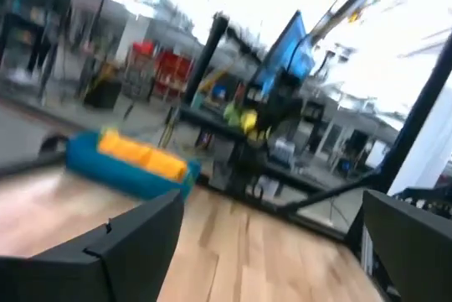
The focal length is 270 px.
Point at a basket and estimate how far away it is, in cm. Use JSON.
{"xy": [106, 170], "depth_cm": 50.5}
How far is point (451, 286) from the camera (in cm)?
6.6
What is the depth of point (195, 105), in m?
1.109
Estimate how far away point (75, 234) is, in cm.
35.6
